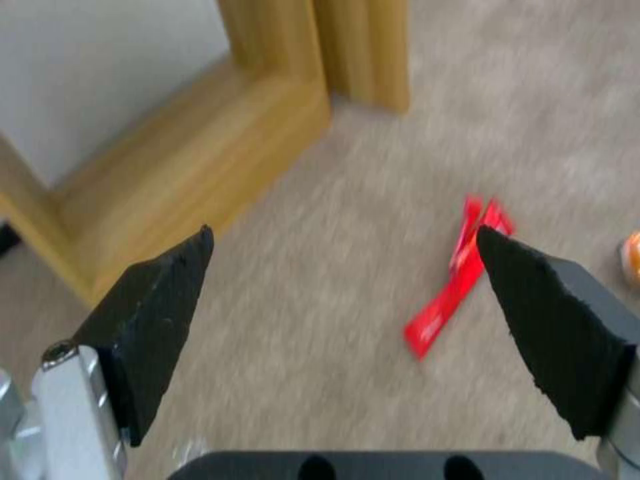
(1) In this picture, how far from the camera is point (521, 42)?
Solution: 0.838 m
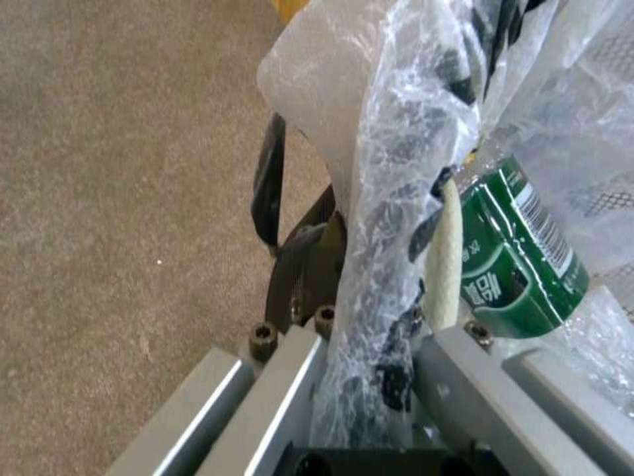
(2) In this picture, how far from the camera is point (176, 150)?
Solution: 0.463 m
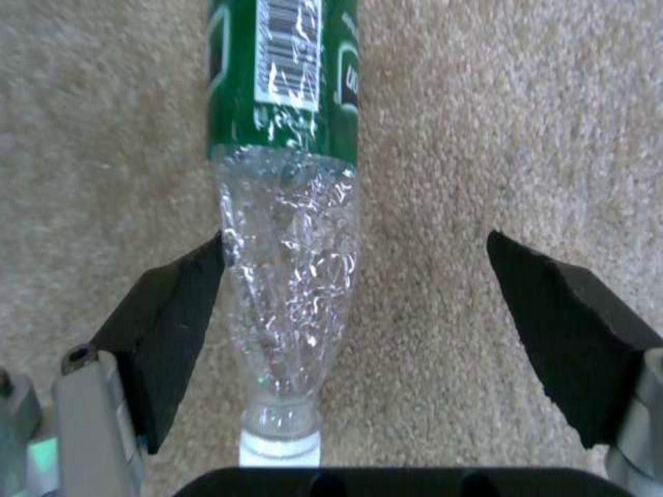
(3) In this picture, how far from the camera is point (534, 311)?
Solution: 0.101 m
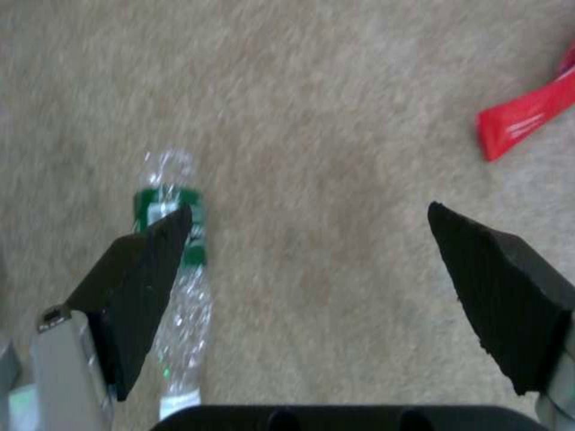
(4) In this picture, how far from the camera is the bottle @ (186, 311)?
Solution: 0.272 m
